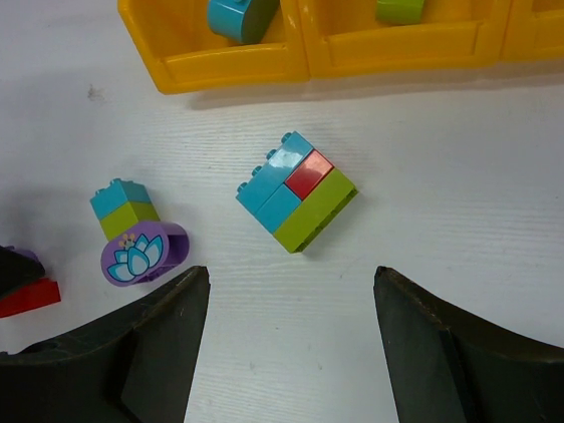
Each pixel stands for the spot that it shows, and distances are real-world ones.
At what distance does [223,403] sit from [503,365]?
0.955ft

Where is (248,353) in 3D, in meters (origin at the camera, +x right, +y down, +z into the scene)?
(-0.026, 0.110, 0.303)

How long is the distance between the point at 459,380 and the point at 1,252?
0.343 meters

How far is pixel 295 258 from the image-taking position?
29.8cm

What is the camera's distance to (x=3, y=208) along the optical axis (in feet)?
1.241

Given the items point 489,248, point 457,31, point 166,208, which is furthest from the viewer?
point 166,208

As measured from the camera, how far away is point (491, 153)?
266 mm

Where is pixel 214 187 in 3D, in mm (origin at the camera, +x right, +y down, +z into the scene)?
(-54, -19, 320)

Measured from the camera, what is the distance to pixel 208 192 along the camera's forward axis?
1.055 feet

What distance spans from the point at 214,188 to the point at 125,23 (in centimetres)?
13.1

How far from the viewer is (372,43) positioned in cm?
25.0

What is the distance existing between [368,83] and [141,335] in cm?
25.7

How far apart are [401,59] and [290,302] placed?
0.186 m

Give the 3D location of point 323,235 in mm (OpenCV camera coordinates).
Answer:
(31, 18, 293)

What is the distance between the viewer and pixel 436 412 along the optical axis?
84 mm

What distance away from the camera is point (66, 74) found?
14.50 inches

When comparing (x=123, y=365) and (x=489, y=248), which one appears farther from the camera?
(x=489, y=248)

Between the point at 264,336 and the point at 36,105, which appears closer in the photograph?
the point at 264,336

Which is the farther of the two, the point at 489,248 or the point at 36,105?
the point at 36,105

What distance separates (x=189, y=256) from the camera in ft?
1.058

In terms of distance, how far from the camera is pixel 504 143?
265 millimetres

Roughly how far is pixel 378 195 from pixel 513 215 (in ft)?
0.294

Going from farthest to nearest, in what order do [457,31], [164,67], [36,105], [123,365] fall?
[36,105] > [164,67] > [457,31] > [123,365]
